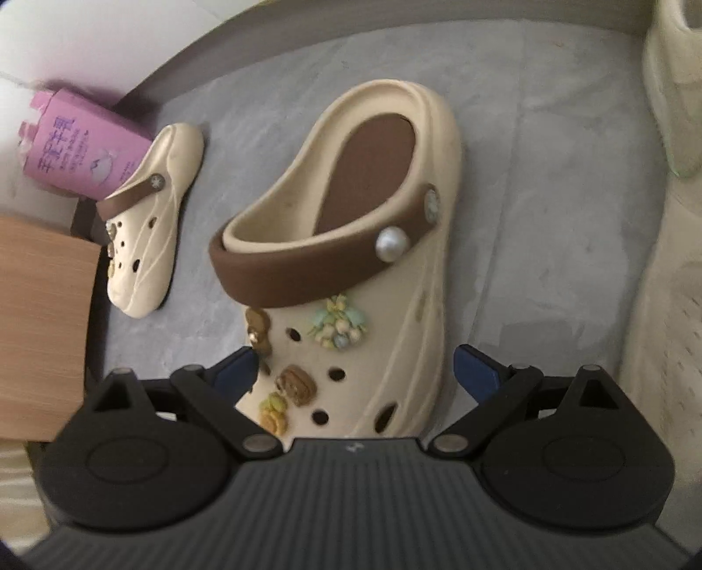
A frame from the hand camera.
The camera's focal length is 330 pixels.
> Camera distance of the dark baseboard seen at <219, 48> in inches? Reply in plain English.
The camera is separated from the dark baseboard seen at <219, 48> by 11 inches.
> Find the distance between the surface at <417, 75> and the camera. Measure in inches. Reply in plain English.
The camera is separated from the surface at <417, 75> by 9 inches.
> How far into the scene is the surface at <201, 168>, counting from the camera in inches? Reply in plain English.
By my estimate, the surface at <201, 168> is 14 inches from the camera.
